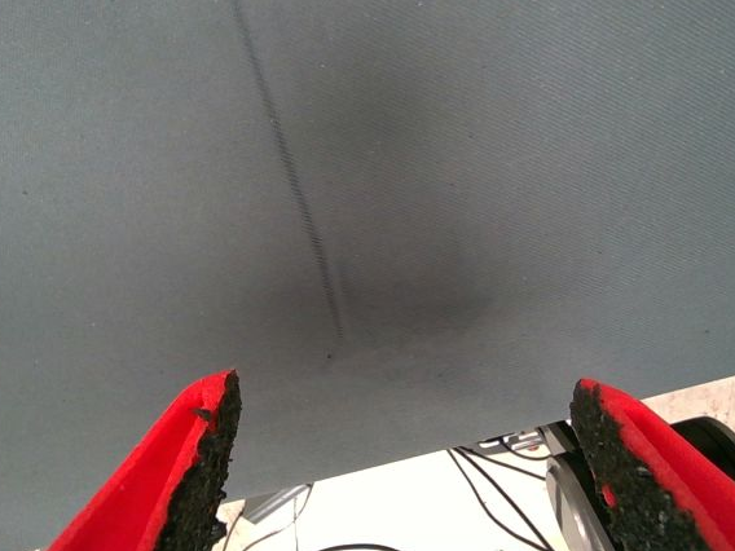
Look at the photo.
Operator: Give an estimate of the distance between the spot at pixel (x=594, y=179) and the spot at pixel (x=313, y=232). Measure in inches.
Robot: Around 4.0 in, point to point.
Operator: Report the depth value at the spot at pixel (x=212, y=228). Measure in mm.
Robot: Depth: 173 mm.
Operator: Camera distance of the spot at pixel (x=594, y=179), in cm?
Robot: Somewhere near 18.1 cm.
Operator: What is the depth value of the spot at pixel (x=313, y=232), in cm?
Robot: Roughly 17.7 cm from the viewpoint.
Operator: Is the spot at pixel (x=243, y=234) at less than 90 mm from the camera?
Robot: no
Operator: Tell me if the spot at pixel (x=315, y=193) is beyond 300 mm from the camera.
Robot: no
